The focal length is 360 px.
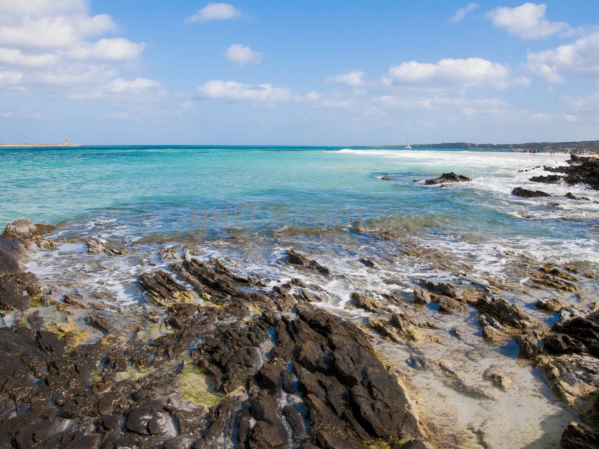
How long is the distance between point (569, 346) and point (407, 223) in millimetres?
10290

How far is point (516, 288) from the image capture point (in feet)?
31.0

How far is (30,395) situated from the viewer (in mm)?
5086

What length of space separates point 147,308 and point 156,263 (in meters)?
3.09

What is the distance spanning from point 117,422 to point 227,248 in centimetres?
810

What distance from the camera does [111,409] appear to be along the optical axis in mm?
4926

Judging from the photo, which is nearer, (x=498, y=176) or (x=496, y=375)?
(x=496, y=375)

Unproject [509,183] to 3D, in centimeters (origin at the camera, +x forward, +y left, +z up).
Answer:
(3206, -1868, 367)

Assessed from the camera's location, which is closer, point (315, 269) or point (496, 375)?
point (496, 375)

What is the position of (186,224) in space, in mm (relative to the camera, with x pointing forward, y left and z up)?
(16062, 5048, 11)

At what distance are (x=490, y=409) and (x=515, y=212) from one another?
1678 cm

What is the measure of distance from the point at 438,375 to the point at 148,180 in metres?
31.1

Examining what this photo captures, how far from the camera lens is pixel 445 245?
13233mm

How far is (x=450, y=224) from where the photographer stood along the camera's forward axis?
649 inches

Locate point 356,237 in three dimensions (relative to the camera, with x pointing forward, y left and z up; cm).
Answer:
(1438, -229, -51)

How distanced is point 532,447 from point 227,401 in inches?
158

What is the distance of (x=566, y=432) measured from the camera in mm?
4625

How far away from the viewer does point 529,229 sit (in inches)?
617

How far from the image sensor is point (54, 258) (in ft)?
36.5

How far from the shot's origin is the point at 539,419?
5.08 meters

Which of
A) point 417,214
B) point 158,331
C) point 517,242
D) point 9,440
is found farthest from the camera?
point 417,214

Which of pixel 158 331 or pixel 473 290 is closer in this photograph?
pixel 158 331

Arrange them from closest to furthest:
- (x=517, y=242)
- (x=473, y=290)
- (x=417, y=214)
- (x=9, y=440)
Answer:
(x=9, y=440), (x=473, y=290), (x=517, y=242), (x=417, y=214)
